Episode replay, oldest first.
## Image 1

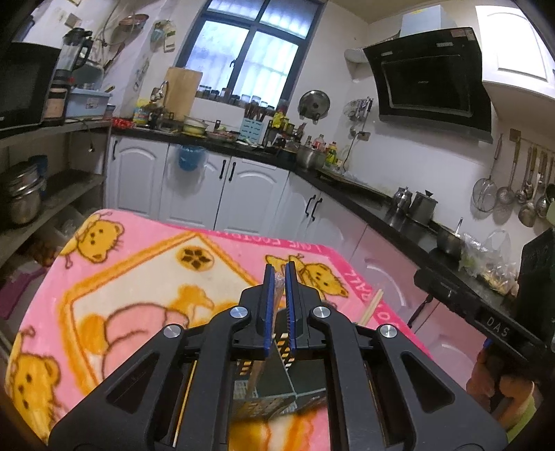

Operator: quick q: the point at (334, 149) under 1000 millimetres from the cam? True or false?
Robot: False
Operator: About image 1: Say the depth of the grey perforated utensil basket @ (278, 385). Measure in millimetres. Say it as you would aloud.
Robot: One hundred sixty-eight millimetres
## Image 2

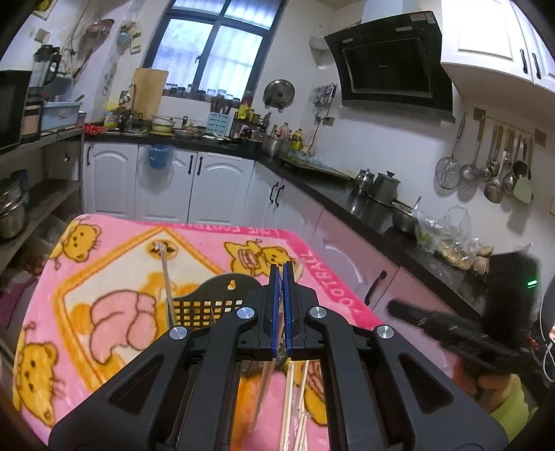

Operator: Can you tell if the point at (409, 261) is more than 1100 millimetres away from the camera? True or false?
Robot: False
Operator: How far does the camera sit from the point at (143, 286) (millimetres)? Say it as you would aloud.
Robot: Three hundred sixty-seven millimetres
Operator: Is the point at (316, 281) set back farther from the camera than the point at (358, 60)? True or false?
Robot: False
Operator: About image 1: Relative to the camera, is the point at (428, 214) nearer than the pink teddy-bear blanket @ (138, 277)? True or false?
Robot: False
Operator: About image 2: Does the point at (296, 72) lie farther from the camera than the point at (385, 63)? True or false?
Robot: True
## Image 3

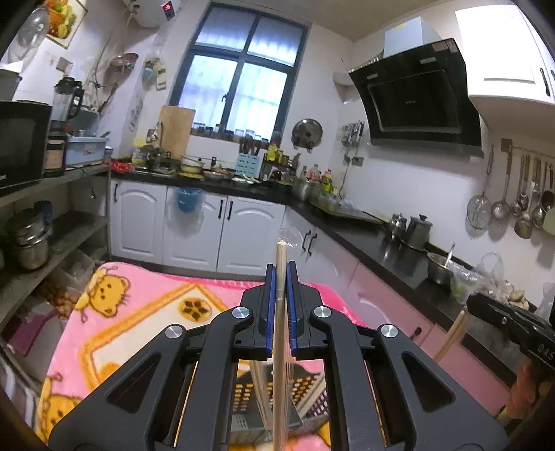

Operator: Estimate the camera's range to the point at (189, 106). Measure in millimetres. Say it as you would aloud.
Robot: One thousand six hundred eighty-two millimetres
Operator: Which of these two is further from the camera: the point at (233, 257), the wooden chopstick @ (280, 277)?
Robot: The point at (233, 257)
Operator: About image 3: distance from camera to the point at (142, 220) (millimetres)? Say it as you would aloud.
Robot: One thousand two hundred thirty-three millimetres
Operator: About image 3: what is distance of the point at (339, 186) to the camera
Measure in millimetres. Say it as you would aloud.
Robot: One thousand seven hundred seventy-six millimetres
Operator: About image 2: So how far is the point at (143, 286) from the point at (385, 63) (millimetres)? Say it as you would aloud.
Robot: One thousand four hundred sixty-two millimetres
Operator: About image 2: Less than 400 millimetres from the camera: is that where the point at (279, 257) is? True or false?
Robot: False
